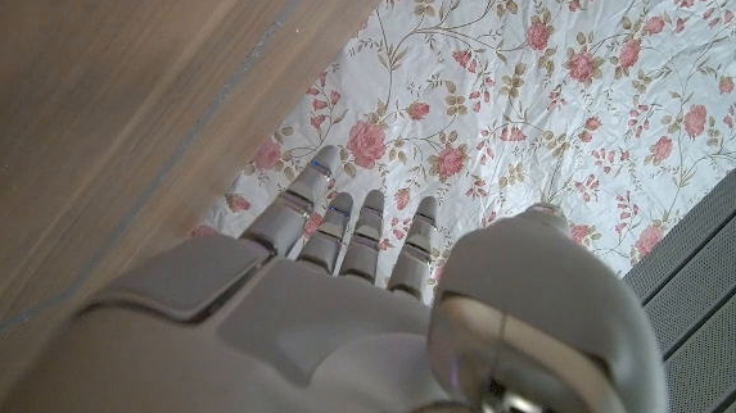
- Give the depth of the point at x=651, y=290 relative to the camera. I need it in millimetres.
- Around 1223 millimetres.
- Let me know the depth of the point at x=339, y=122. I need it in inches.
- Around 22.1 inches.
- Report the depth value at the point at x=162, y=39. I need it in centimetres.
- Around 18.7 centimetres.
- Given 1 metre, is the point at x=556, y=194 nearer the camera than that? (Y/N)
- Y.
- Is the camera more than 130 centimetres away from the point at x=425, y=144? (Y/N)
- N.
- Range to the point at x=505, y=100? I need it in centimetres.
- Around 58.0 centimetres.
